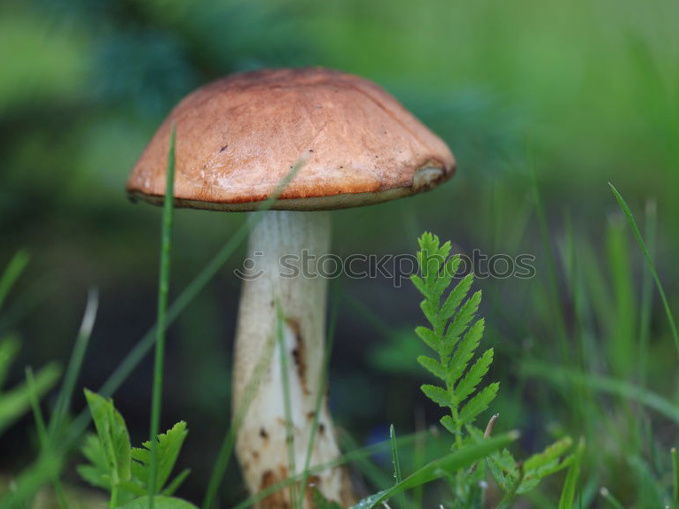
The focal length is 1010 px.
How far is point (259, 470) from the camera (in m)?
0.293
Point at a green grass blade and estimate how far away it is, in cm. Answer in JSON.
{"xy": [159, 339], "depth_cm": 21.6}
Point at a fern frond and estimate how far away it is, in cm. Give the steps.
Pixel: (452, 336)
Edges: (434, 235), (461, 443)
Apparent span = sqrt((461 - 434)^2 + (443 - 235)^2) = 210 px
True span ≈ 4.4 cm
Depth = focal length * true span / apparent span = 1010 * 4.4 / 210 = 21.2 cm
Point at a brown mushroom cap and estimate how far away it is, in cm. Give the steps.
Pixel: (286, 134)
Edges: (145, 148), (443, 142)
Apparent span = sqrt((443 - 145)^2 + (148 - 142)^2) = 298 px
True span ≈ 7.4 cm
Depth = focal length * true span / apparent span = 1010 * 7.4 / 298 = 25.1 cm
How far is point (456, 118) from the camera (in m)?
0.342
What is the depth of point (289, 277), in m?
0.289
